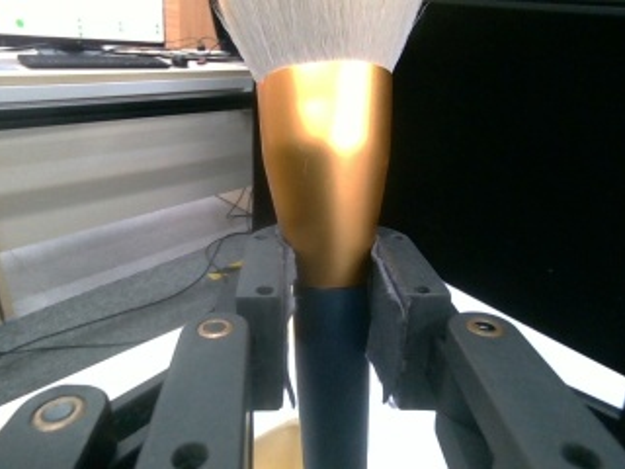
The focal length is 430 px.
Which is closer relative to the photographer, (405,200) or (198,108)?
(405,200)

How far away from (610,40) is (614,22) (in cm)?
1.9

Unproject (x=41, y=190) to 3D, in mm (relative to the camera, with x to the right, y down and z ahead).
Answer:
(-801, -130, 1200)

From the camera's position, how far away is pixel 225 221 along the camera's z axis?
2.080 meters

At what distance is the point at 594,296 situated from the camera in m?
0.638

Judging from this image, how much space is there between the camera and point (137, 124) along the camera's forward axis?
1.349m

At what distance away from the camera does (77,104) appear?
82.1 centimetres

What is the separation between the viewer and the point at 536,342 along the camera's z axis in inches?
17.43

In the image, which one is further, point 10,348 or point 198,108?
point 10,348

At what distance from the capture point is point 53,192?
4.029 ft

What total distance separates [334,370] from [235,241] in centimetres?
189.1

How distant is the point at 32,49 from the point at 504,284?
1.599 metres

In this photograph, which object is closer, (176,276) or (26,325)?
(26,325)

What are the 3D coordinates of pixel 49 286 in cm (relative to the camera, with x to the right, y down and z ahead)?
(-93.7, 18.5, 144.7)

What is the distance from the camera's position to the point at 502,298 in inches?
29.40

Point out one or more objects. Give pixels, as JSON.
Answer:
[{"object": "brush", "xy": [331, 184]}]

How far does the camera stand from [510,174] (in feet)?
2.232

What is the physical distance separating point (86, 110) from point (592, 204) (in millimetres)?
902
